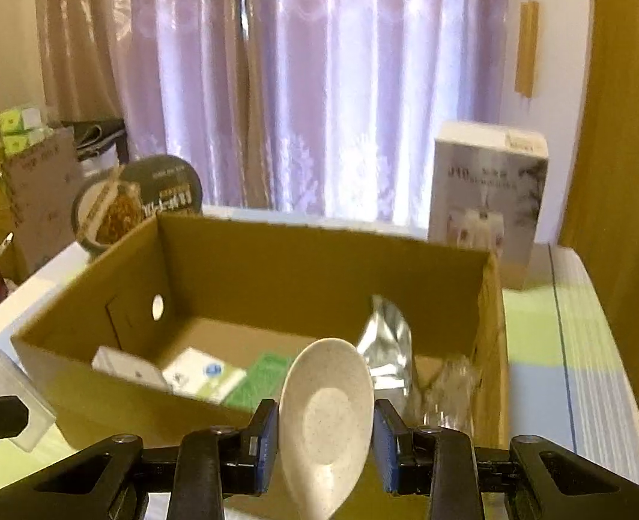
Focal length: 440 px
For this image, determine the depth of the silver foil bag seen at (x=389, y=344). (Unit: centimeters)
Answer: 36.1 centimeters or so.
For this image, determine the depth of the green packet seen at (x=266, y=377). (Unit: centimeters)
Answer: 34.4 centimeters or so.
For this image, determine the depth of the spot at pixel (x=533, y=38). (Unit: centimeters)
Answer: 80.5 centimeters or so.
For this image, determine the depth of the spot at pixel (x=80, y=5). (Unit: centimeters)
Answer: 145.9 centimeters or so.
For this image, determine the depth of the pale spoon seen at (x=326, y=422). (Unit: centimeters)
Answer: 13.7 centimeters or so.
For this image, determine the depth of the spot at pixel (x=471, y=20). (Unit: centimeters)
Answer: 120.1 centimeters or so.
